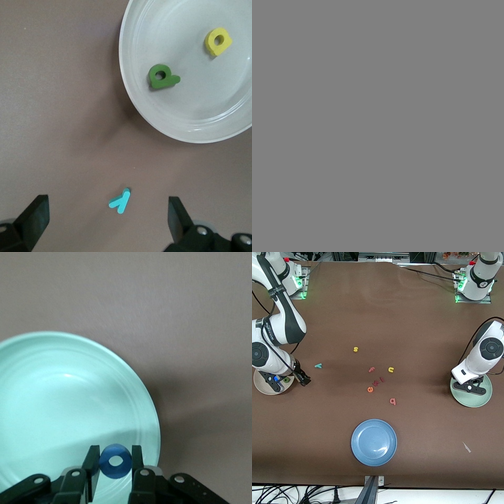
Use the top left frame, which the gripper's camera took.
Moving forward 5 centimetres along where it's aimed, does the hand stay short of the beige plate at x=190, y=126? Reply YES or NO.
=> YES
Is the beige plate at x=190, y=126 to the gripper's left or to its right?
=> It's right for the beige plate at x=190, y=126.
